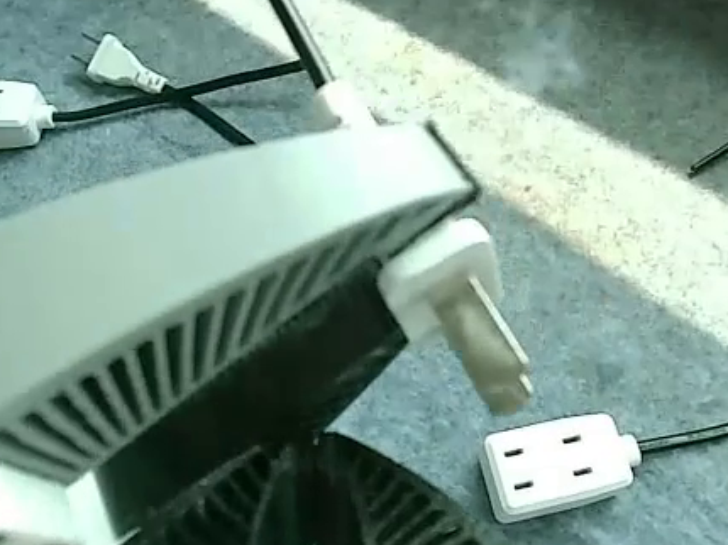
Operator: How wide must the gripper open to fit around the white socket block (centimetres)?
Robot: 3 cm
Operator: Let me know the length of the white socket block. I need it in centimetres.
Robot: 6 cm
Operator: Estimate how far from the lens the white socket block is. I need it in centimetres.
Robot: 27 cm
